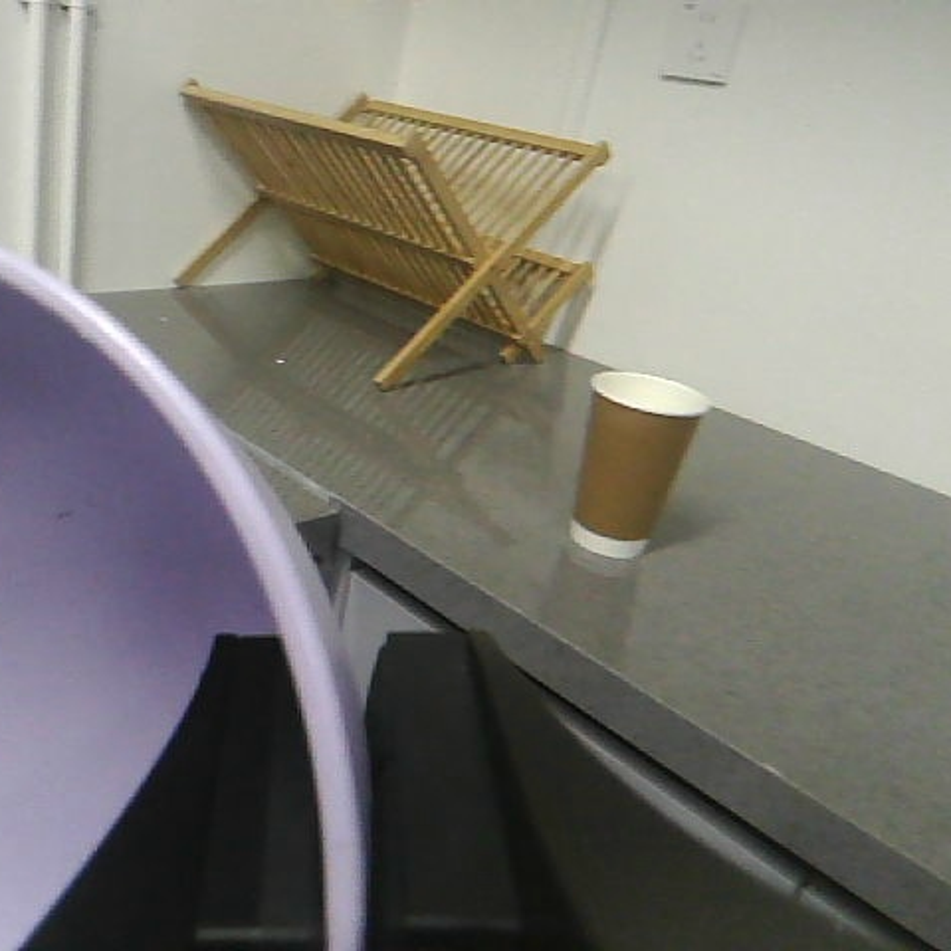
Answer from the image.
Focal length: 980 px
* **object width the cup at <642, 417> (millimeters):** 70
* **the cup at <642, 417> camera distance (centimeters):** 72.0
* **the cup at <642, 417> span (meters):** 0.146
